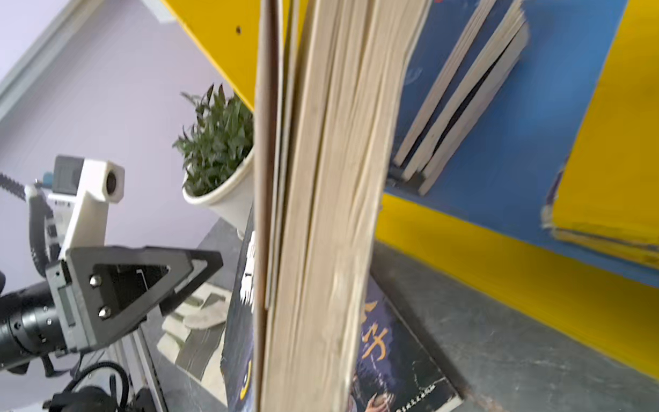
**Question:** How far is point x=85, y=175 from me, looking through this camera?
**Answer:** The camera sees point x=85, y=175 at a depth of 277 millimeters.

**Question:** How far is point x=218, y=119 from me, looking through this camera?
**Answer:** The camera sees point x=218, y=119 at a depth of 493 millimeters.

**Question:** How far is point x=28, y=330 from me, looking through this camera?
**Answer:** The camera sees point x=28, y=330 at a depth of 248 millimeters.

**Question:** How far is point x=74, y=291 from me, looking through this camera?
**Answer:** The camera sees point x=74, y=291 at a depth of 218 millimeters.

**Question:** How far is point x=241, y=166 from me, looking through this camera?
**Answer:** The camera sees point x=241, y=166 at a depth of 479 millimeters.

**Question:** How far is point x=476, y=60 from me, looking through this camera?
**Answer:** The camera sees point x=476, y=60 at a depth of 264 millimeters.

